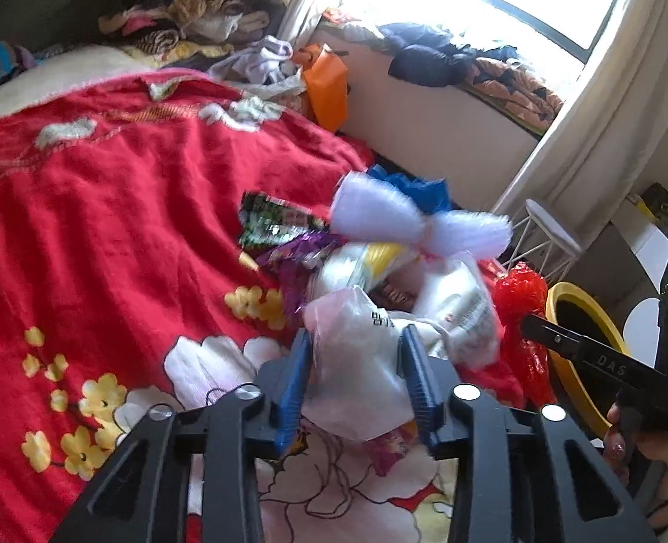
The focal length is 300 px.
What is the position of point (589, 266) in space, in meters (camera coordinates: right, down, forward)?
(1.266, -0.017, 1.074)

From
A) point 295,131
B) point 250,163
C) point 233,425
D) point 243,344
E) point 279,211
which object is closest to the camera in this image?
point 233,425

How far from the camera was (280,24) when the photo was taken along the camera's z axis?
123.0 cm

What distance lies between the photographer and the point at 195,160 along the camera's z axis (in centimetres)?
27.4

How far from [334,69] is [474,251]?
4.446ft

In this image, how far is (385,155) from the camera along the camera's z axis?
155.0cm

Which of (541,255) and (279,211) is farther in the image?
(541,255)

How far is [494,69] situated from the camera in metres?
1.005

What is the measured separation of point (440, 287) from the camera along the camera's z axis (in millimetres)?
173

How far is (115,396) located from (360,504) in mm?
138

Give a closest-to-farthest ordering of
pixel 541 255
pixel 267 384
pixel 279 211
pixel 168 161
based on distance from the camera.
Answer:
pixel 267 384, pixel 279 211, pixel 168 161, pixel 541 255

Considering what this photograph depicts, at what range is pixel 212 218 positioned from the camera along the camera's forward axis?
0.720 ft

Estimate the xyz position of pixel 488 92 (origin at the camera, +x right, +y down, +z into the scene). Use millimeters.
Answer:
(707, -835, 1062)

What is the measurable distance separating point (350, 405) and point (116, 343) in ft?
0.422

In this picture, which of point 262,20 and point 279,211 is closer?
point 279,211

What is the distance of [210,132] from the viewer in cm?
32.1

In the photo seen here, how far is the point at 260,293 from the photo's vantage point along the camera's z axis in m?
0.188

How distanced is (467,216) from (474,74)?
133.9 cm

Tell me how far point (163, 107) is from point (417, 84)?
4.278 ft

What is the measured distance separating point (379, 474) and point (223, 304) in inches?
5.23

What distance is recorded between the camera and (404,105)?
1.340 m

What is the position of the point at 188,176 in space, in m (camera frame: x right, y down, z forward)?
(-0.133, -0.084, 0.236)

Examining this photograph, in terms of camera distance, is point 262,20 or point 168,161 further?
point 262,20
